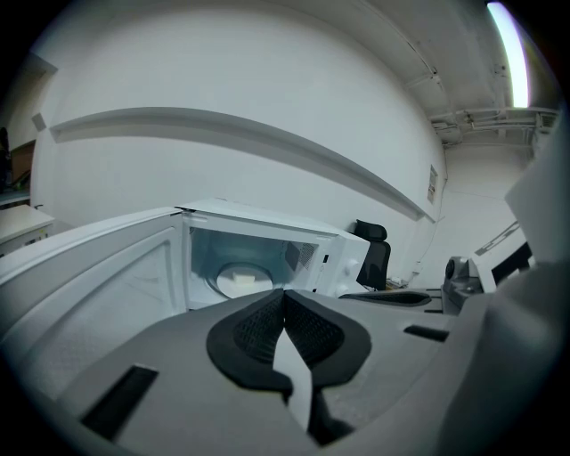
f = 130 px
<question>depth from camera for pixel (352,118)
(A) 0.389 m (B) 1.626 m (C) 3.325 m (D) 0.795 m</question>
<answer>D</answer>
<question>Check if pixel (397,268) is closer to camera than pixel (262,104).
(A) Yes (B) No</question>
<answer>B</answer>
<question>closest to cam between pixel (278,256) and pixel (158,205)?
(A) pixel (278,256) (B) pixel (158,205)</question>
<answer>A</answer>
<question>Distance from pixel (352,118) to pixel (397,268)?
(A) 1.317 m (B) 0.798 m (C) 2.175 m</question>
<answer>C</answer>
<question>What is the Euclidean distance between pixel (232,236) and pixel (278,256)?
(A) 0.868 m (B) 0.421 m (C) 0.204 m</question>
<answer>C</answer>
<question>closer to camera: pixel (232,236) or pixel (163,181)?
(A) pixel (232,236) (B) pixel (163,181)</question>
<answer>A</answer>
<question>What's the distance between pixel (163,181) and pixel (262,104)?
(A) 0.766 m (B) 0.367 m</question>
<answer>A</answer>
